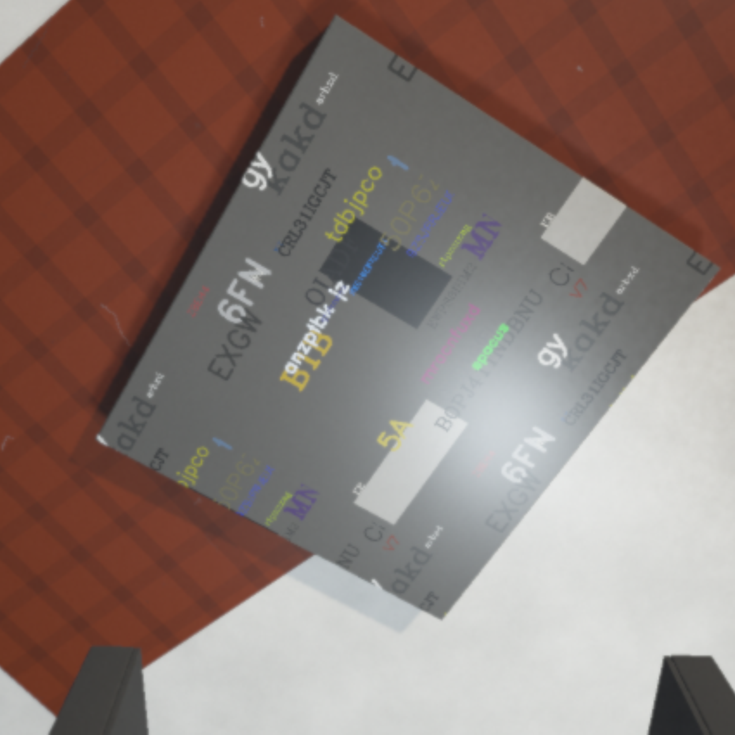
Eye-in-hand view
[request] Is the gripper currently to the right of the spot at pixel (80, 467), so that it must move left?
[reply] Yes
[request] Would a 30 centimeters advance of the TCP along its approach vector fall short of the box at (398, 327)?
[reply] No
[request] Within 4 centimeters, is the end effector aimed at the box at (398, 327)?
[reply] Yes
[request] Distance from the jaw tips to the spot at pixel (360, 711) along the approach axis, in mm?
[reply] 241 millimeters
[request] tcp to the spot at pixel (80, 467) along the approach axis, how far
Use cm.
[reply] 24.7 centimeters
